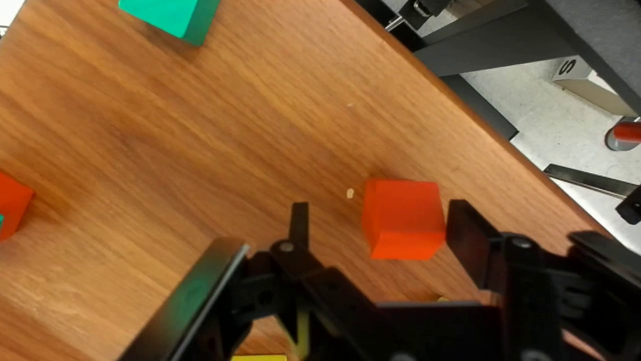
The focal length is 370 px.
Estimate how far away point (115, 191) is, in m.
0.204
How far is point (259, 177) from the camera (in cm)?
20.4
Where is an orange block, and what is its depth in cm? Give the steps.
Location: (403, 219)
Endpoints: (403, 259), (404, 180)
Span in pixels = √((404 - 403)² + (259 - 180)²) = 79 px
True span ≈ 3.8 cm
Distance = focal length · true span / span in pixels = 370 · 3.8 / 79 = 17.8 cm
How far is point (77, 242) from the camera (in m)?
0.211
